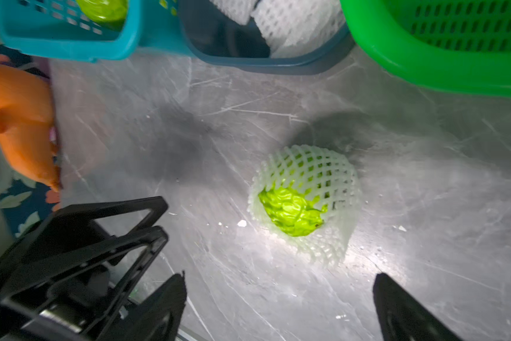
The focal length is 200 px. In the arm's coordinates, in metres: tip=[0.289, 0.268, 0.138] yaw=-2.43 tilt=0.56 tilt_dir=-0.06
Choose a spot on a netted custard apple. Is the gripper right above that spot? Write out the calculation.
Netted custard apple: pixel (291, 214)
Spot straight below the gripper: (310, 234)
Offset right in the image ≈ -0.014 m
Offset up in the image ≈ 0.015 m
Image right, in the arm's axes = (cos(yaw), sin(yaw)) = (cos(-2.43), sin(-2.43)) = (-0.757, -0.653)
Image up, in the arm's axes = (-sin(yaw), cos(yaw)) = (0.653, -0.757)
Move = offset right * image right + offset up * image up = -0.014 * (-0.757, -0.653) + 0.015 * (0.653, -0.757) = (0.020, -0.002) m
New position = tip + move = (0.289, 0.268) + (0.020, -0.002) = (0.309, 0.266) m
Length of the move = sqrt(0.020^2 + (-0.002)^2) = 0.02010 m
Lined up (within 0.02 m)? 0.02010 >= 0.02, so no
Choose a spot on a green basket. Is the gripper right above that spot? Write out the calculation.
Green basket: pixel (440, 70)
Spot straight below the gripper: (310, 234)
Offset right in the image ≈ 0.065 m
Offset up in the image ≈ 0.094 m
Image right, in the arm's axes = (cos(yaw), sin(yaw)) = (cos(-2.43), sin(-2.43)) = (-0.757, -0.653)
Image up, in the arm's axes = (-sin(yaw), cos(yaw)) = (0.653, -0.757)
Move = offset right * image right + offset up * image up = 0.065 * (-0.757, -0.653) + 0.094 * (0.653, -0.757) = (0.012, -0.114) m
New position = tip + move = (0.289, 0.268) + (0.012, -0.114) = (0.301, 0.154) m
Length of the move = sqrt(0.012^2 + (-0.114)^2) = 0.115 m
Lined up (within 0.02 m)? 0.115 >= 0.02, so no
